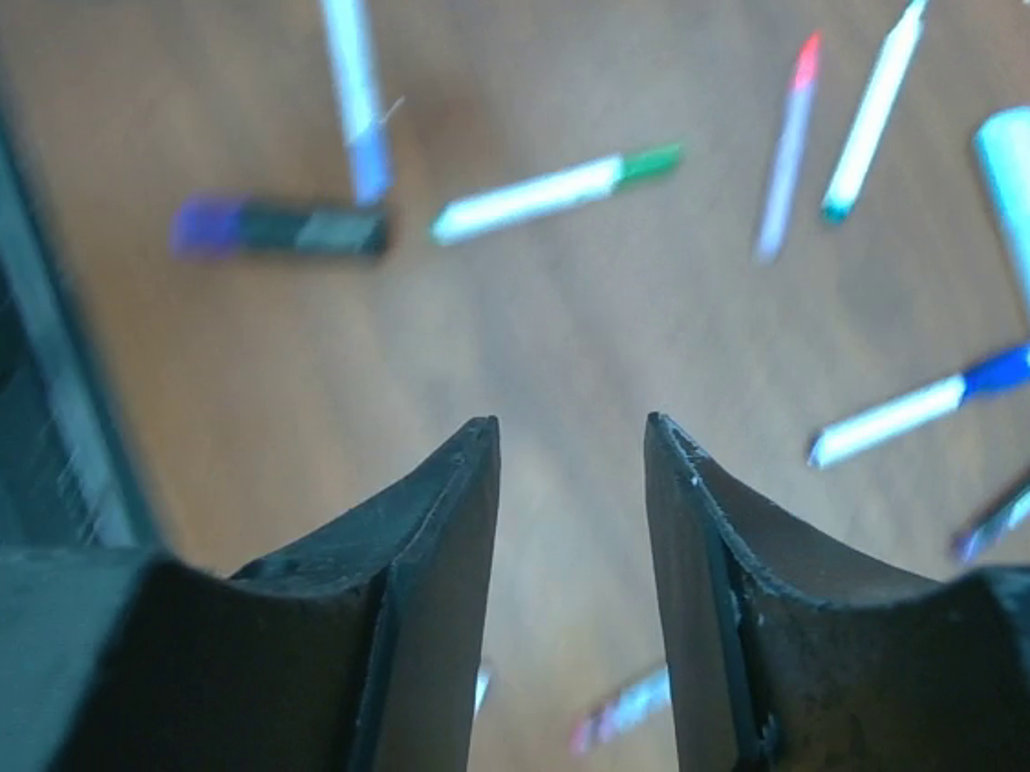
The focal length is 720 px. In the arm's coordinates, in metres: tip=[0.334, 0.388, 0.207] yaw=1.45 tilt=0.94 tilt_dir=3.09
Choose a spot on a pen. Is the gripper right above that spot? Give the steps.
Pen: pixel (897, 50)
Going straight down, the gripper lands at: (612, 405)
Gap right in the picture: about 0.130 m
Gap up in the picture: about 0.162 m
Picture right, in the arm's axes = (cos(yaw), sin(yaw)) = (cos(1.45), sin(1.45)) = (0.121, 0.993)
Picture up, in the arm's axes = (-sin(yaw), cos(yaw)) = (-0.993, 0.121)
Move = gap right * picture right + gap up * picture up = 0.130 * (0.121, 0.993) + 0.162 * (-0.993, 0.121) = (-0.145, 0.149) m
Goal = tip + move = (0.334, 0.388) + (-0.145, 0.149) = (0.189, 0.537) m
Length of the move = sqrt((-0.145)^2 + 0.149^2) = 0.208 m
Lined up (within 0.02 m)? 0.208 >= 0.02, so no
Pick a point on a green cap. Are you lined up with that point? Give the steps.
Green cap: pixel (657, 160)
Going straight down, the gripper lands at: (612, 405)
Gap right in the picture: about 0.021 m
Gap up in the picture: about 0.114 m
Picture right, in the arm's axes = (cos(yaw), sin(yaw)) = (cos(1.45), sin(1.45)) = (0.121, 0.993)
Picture up, in the arm's axes = (-sin(yaw), cos(yaw)) = (-0.993, 0.121)
Move = gap right * picture right + gap up * picture up = 0.021 * (0.121, 0.993) + 0.114 * (-0.993, 0.121) = (-0.111, 0.035) m
Goal = tip + move = (0.334, 0.388) + (-0.111, 0.035) = (0.223, 0.423) m
Length of the move = sqrt((-0.111)^2 + 0.035^2) = 0.116 m
Lined up (within 0.02 m)? 0.116 >= 0.02, so no
